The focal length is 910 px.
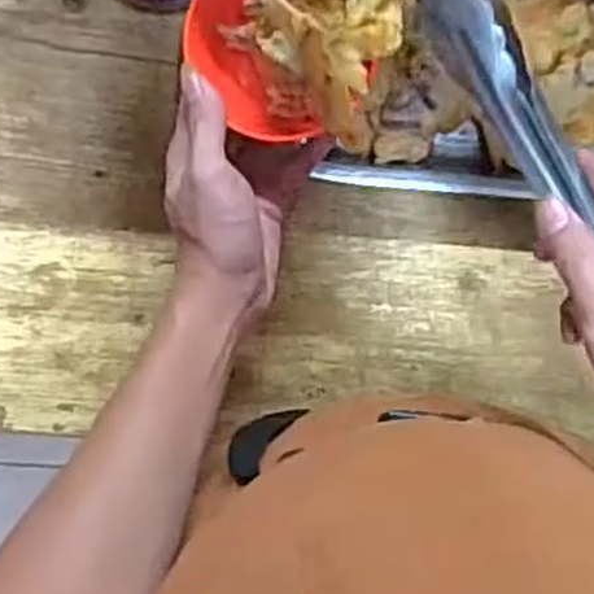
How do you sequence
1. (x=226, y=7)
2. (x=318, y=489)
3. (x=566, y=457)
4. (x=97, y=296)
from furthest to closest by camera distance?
(x=97, y=296)
(x=226, y=7)
(x=566, y=457)
(x=318, y=489)

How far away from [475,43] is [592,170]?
3.32 inches

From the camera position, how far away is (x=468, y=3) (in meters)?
0.434

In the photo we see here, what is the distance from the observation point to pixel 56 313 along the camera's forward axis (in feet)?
2.218

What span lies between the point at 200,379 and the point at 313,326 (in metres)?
0.210

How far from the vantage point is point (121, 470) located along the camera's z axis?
44.8 centimetres

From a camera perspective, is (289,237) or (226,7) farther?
(289,237)

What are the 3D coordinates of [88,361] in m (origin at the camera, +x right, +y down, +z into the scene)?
(-0.154, 0.048, 0.675)

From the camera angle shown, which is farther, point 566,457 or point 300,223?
point 300,223

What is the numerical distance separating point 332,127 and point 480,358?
25.9cm

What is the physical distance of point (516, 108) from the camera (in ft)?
1.430

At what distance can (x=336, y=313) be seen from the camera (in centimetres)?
68.5

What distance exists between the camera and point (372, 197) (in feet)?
2.241

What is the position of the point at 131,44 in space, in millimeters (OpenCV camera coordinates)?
(-120, -183, 675)

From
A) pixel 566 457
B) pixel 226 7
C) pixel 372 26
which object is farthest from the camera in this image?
pixel 226 7

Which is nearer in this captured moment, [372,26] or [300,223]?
[372,26]

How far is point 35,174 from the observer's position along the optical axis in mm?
677

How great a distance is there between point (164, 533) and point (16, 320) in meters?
0.285

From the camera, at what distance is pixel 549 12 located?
2.037 ft

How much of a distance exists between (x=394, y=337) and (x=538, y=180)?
0.270 m

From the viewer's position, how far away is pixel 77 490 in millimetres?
441

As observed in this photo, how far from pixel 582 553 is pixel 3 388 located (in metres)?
0.469

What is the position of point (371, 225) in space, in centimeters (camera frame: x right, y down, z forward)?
(5.6, -5.3, 68.5)
